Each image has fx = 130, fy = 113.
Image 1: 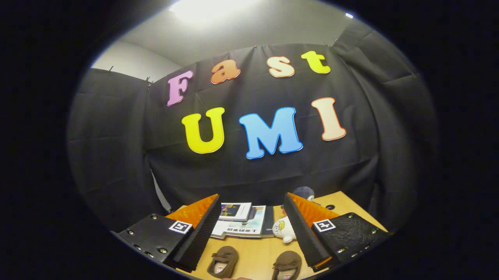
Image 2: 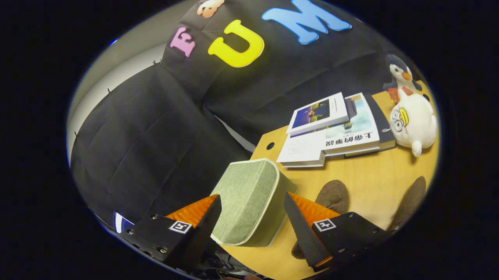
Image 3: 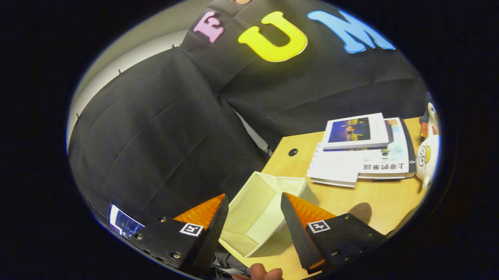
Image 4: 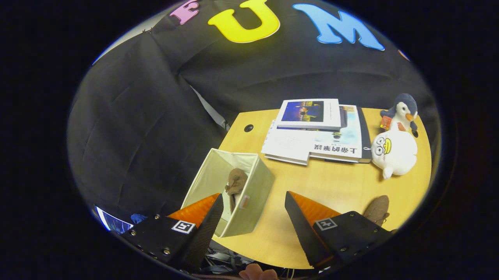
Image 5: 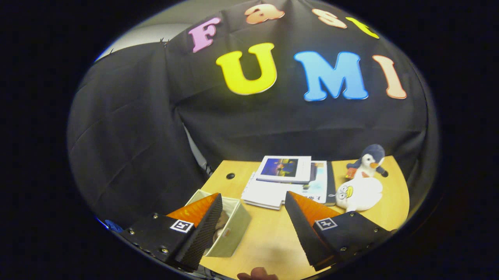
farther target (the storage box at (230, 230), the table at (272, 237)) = the table
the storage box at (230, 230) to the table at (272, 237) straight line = 18.3 cm
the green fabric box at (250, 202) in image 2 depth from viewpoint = 25.4 cm
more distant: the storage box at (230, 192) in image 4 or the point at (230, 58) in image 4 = the point at (230, 58) in image 4
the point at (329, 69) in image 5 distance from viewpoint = 42.2 cm
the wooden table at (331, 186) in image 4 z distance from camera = 32.5 cm
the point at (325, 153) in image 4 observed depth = 33.2 cm
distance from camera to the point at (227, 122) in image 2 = 107.0 cm
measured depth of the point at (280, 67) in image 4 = 49.1 cm
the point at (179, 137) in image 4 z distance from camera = 83.9 cm
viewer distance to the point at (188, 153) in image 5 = 100.8 cm
